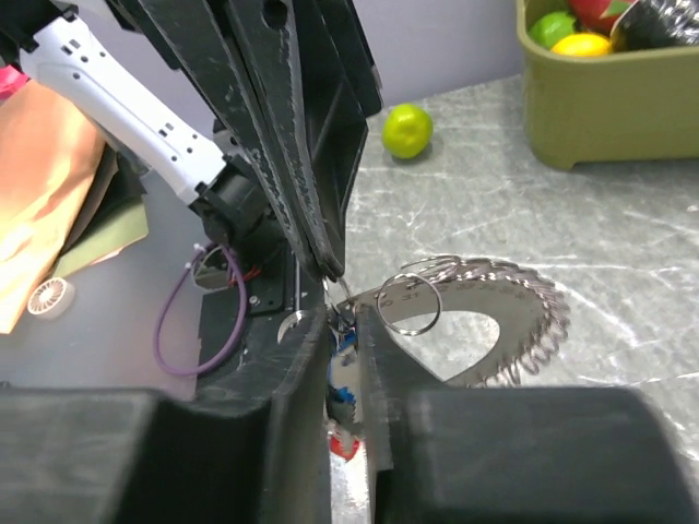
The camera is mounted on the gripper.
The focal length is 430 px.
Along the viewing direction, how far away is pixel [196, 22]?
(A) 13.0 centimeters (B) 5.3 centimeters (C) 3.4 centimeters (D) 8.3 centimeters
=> A
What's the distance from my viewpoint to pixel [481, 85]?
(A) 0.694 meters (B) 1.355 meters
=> A
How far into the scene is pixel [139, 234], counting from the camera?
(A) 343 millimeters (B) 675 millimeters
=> B
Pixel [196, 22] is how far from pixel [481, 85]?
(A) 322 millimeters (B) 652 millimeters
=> B
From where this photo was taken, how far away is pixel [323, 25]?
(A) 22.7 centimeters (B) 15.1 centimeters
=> B
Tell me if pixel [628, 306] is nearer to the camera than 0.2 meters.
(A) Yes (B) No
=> B
